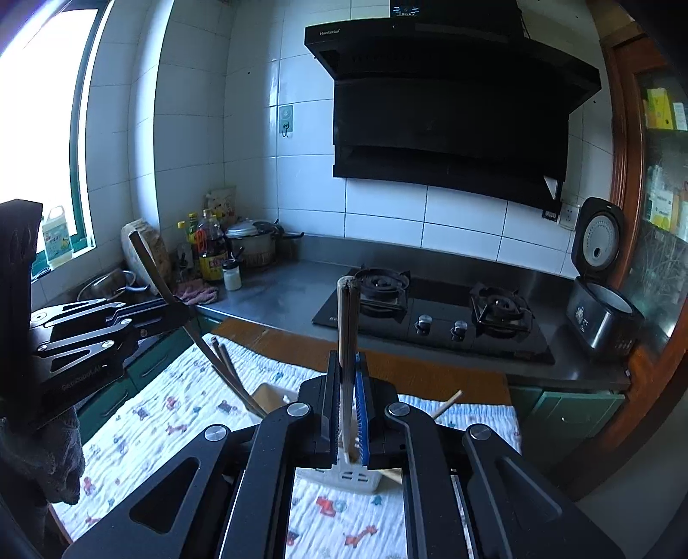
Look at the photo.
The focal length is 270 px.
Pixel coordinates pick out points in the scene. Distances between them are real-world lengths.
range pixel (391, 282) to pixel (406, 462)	85.3 centimetres
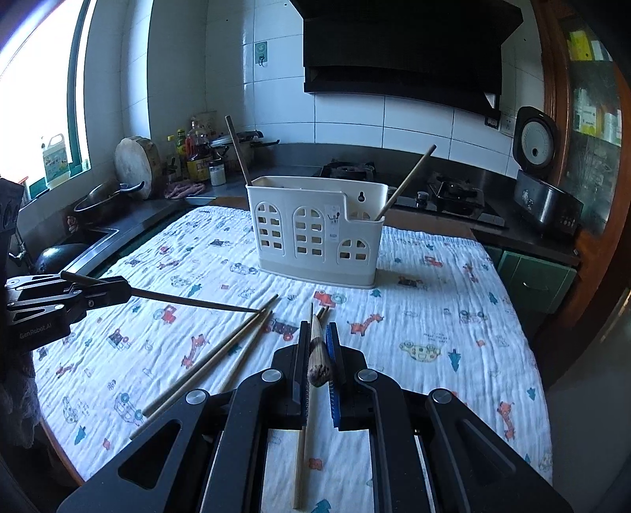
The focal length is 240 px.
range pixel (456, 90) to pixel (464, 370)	109.3 centimetres
